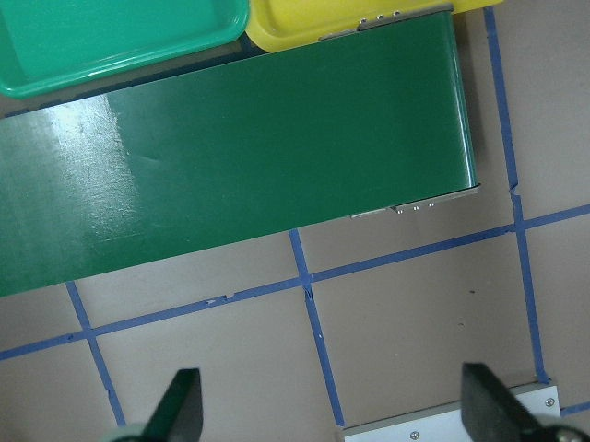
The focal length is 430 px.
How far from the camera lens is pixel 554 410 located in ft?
1.644

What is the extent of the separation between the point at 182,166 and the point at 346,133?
0.467ft

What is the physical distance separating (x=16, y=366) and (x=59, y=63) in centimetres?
33.5

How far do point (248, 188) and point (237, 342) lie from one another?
0.647 ft

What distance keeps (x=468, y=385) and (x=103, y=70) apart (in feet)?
1.294

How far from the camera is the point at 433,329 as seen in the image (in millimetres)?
482

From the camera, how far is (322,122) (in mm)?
364

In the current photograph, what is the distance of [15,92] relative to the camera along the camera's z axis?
0.396 meters

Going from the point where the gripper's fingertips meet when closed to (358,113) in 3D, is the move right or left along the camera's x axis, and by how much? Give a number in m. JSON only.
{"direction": "right", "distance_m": 0.040}

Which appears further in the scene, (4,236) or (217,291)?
(217,291)

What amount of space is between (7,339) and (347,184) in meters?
0.410

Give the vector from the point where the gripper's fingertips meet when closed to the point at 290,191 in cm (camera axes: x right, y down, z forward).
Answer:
(-1.7, -8.3, 21.3)

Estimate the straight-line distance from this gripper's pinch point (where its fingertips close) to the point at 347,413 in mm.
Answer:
383

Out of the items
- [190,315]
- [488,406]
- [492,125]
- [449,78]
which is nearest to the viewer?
[488,406]

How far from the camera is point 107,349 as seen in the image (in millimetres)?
477

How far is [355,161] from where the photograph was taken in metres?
0.369

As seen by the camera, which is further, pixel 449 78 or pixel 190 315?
pixel 190 315

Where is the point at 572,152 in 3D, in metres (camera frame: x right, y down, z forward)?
(0.287, -0.072, 0.445)

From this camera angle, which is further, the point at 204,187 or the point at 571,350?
the point at 571,350

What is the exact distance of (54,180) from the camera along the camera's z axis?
0.368 metres

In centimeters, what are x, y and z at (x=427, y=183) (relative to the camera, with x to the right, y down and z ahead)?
(11.4, -3.3, 37.3)

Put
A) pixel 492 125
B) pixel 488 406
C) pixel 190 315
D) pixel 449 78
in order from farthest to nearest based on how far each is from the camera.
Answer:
1. pixel 190 315
2. pixel 492 125
3. pixel 449 78
4. pixel 488 406

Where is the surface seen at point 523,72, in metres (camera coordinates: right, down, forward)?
(0.226, -0.149, 0.428)

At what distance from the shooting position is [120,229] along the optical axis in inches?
14.80

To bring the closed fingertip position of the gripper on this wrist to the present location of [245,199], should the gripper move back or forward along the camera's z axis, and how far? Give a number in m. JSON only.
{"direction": "forward", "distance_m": 0.213}

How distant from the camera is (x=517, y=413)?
112 mm

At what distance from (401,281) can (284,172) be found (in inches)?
7.59
